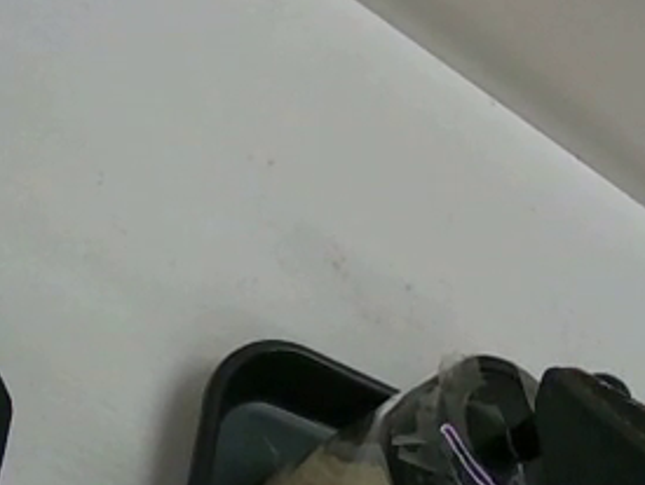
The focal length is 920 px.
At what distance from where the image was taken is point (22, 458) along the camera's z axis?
0.967ft

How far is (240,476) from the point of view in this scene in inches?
13.34

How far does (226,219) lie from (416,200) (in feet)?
0.429

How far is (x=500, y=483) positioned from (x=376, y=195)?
0.796 ft

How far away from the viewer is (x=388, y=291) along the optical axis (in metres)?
0.445

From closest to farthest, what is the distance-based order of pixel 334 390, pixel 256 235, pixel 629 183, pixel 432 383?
pixel 432 383 → pixel 334 390 → pixel 256 235 → pixel 629 183

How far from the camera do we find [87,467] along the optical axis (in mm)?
306

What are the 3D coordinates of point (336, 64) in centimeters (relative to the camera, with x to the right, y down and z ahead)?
(0.8, -10.0, 52.3)

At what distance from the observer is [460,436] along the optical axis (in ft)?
0.848

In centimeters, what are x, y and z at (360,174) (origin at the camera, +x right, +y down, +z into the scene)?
(1.9, -3.5, 48.1)

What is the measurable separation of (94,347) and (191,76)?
0.539 ft

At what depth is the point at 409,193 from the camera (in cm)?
49.8

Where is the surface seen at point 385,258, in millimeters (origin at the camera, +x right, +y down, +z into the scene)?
(31, 9, 457)

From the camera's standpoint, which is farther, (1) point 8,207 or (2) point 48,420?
(1) point 8,207

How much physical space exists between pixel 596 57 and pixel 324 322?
30.8cm

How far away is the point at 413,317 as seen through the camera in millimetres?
446

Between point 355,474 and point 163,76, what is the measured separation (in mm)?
230

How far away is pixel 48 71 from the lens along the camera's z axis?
0.392m

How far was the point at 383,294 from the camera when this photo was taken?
442mm

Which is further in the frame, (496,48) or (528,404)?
(496,48)

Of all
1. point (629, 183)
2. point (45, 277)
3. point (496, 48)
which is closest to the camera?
point (45, 277)

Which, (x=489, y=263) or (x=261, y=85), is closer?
(x=261, y=85)

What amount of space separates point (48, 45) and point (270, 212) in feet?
0.402
